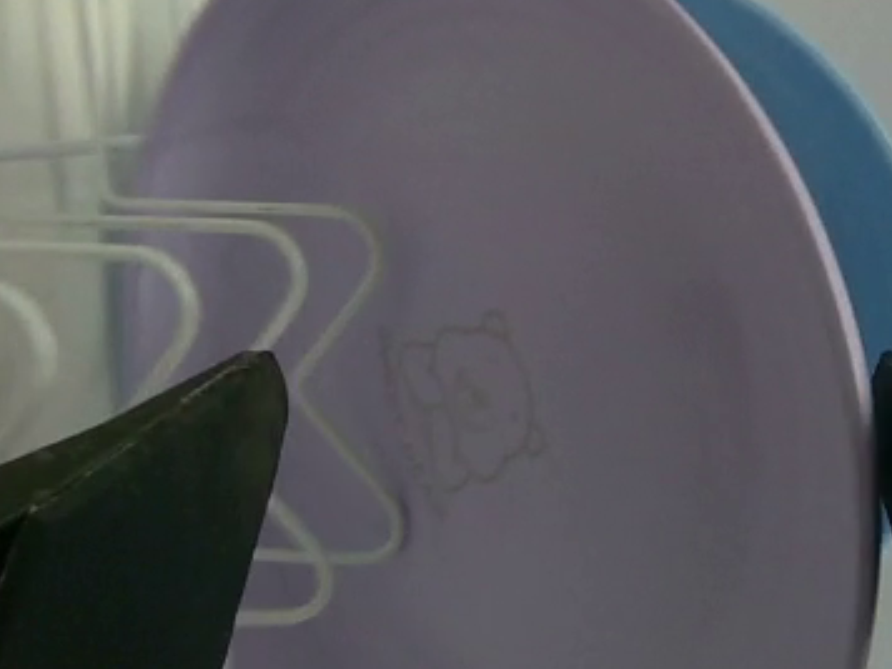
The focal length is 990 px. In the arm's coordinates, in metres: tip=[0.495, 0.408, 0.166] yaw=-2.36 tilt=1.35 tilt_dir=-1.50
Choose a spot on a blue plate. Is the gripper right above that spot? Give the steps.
Blue plate: at (868, 196)
Going straight down, the gripper lands at: (570, 377)
Error right in the picture: about 0.090 m
Error up in the picture: about 0.028 m
Picture right, in the arm's axes = (cos(yaw), sin(yaw)) = (cos(-2.36), sin(-2.36)) = (-0.710, -0.704)
Picture up, in the arm's axes = (-sin(yaw), cos(yaw)) = (0.704, -0.710)
Move = error right * picture right + error up * picture up = 0.090 * (-0.710, -0.704) + 0.028 * (0.704, -0.710) = (-0.044, -0.083) m
New position = tip + move = (0.495, 0.408) + (-0.044, -0.083) = (0.451, 0.325) m
Distance to move = sqrt((-0.044)^2 + (-0.083)^2) = 0.094 m
Lined up (within 0.02 m)? 0.094 >= 0.02, so no
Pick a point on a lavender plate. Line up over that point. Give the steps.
Lavender plate: at (504, 146)
Going straight down, the gripper lands at: (570, 377)
Error right in the picture: about 0.016 m (measured in the arm's xy plane; from this camera angle, the point appears left of the landing spot)
Error up in the picture: about 0.036 m
Picture right, in the arm's axes = (cos(yaw), sin(yaw)) = (cos(-2.36), sin(-2.36)) = (-0.710, -0.704)
Picture up, in the arm's axes = (-sin(yaw), cos(yaw)) = (0.704, -0.710)
Move = error right * picture right + error up * picture up = 0.016 * (-0.710, -0.704) + 0.036 * (0.704, -0.710) = (0.014, -0.037) m
New position = tip + move = (0.495, 0.408) + (0.014, -0.037) = (0.509, 0.371) m
Distance to move = sqrt(0.014^2 + (-0.037)^2) = 0.040 m
Lined up to begin with (within 0.02 m)? 0.040 >= 0.02, so no
